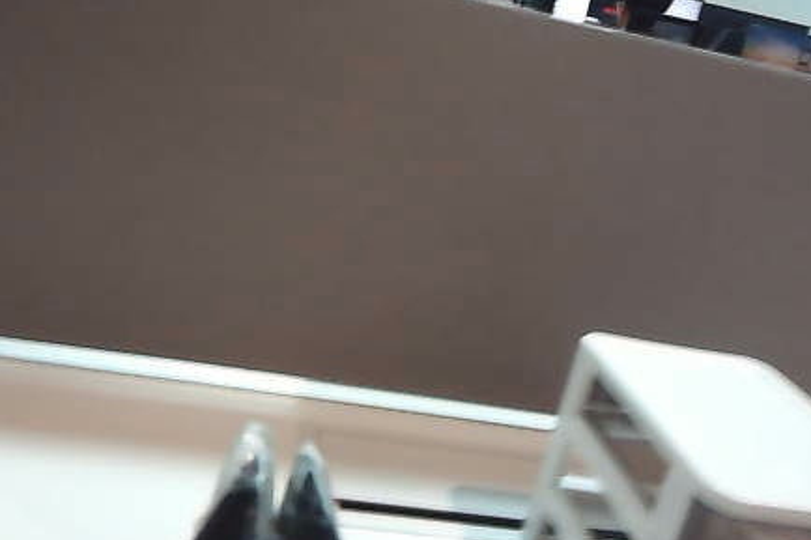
What's the along-axis gap between the gripper tips and the drawer near x=718, y=481, in millimetres? Leave out the unit.
208
Quick one: is the drawer near x=718, y=481 leftward of the tool tip? Reply YES or NO.
NO
